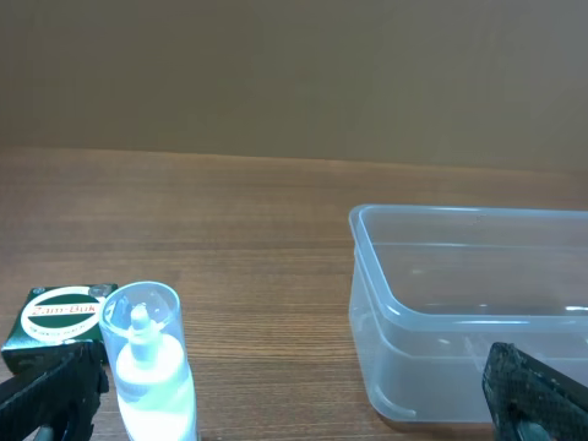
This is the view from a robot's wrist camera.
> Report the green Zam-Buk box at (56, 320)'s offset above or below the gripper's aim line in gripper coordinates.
The gripper should go 0.115 m down.
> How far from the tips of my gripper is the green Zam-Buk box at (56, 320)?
0.254 m away.
